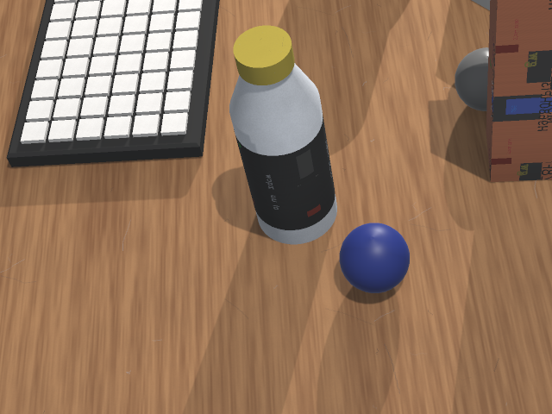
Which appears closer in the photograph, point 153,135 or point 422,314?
point 422,314

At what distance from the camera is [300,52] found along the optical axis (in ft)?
2.380

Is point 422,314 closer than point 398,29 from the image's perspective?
Yes

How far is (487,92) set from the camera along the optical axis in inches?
24.64

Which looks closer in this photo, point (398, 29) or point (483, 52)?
point (483, 52)

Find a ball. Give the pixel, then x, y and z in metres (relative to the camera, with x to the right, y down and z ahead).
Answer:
[374,258], at (0.054, 0.028, 0.573)

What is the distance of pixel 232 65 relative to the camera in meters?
0.727

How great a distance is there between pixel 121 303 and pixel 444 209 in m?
0.202

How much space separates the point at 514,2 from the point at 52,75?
0.340 meters

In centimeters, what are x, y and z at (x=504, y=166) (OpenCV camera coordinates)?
(13.6, -2.4, 62.4)

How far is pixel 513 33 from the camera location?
53.6cm

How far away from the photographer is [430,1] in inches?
29.01

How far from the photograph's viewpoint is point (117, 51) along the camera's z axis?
0.731 meters

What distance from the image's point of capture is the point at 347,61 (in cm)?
71.4

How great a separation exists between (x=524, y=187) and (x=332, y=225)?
4.65 inches

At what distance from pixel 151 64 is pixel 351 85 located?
13.7cm

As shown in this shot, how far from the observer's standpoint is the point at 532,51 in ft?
1.789

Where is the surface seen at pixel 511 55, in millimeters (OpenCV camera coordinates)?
(124, -79, 549)
